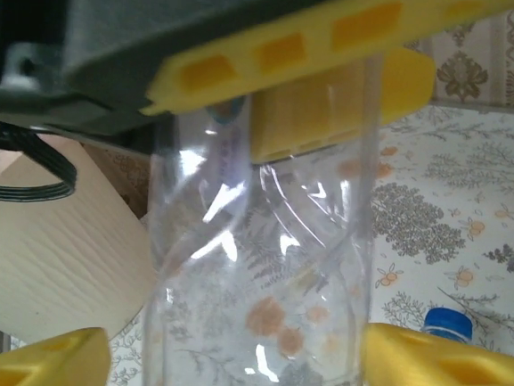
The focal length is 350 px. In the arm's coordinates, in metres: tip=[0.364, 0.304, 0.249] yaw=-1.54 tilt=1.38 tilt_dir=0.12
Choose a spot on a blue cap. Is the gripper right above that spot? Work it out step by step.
Blue cap: pixel (447, 318)
Going straight down, the gripper lands at: (235, 341)
Offset right in the picture: about 0.085 m
Offset up in the picture: about 0.094 m
Picture right, in the arm's axes = (cos(yaw), sin(yaw)) = (cos(-1.54), sin(-1.54)) = (0.031, -1.000)
Picture up, in the arm's axes = (-sin(yaw), cos(yaw)) = (1.000, 0.031)
Move = offset right * picture right + offset up * picture up = 0.085 * (0.031, -1.000) + 0.094 * (1.000, 0.031) = (0.097, -0.082) m
Goal = tip + move = (0.364, 0.304) + (0.097, -0.082) = (0.461, 0.222) m
Distance to move = sqrt(0.097^2 + (-0.082)^2) = 0.127 m
Lined up (within 0.02 m)? 0.127 >= 0.02, so no
